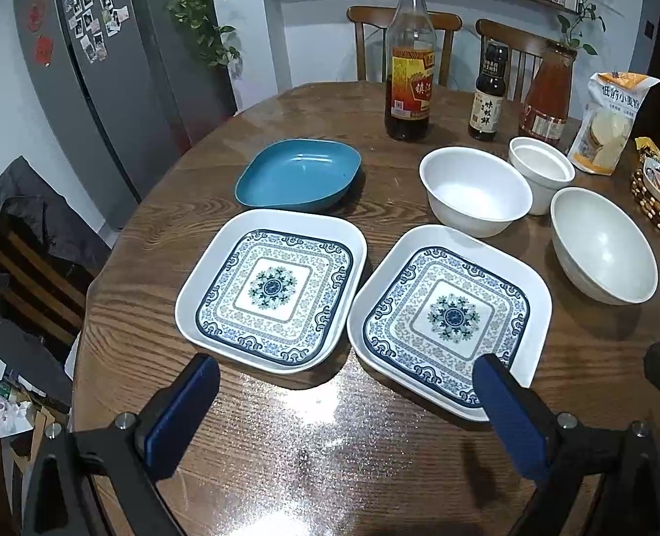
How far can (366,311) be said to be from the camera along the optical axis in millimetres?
234

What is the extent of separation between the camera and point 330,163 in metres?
0.357

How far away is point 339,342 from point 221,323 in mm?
101

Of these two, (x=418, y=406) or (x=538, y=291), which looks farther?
(x=538, y=291)

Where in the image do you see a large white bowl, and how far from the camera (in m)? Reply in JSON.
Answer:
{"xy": [603, 249], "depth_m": 0.232}

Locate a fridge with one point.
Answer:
(102, 71)

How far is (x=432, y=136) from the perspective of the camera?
0.398 m

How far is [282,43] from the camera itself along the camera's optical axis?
3.652 ft

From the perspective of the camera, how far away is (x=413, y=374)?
0.662 ft

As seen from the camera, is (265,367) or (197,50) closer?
(265,367)

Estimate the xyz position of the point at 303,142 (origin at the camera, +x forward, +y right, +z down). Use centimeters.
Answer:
(36.1, -3.5, -15.9)

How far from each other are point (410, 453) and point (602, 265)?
278 millimetres

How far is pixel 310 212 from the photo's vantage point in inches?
11.71

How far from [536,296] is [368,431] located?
7.04 inches

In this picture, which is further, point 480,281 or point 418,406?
point 480,281

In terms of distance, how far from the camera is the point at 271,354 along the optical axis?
22.1 centimetres

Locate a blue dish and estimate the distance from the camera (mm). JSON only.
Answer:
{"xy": [299, 175], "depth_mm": 352}

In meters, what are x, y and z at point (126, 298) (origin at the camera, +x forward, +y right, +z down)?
(0.272, -0.220, 0.032)

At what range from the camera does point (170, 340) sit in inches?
9.42

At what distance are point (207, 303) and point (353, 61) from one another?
1.374 metres

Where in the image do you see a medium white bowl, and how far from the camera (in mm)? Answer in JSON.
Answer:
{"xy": [474, 192], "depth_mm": 303}

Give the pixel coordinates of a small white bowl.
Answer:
(541,170)
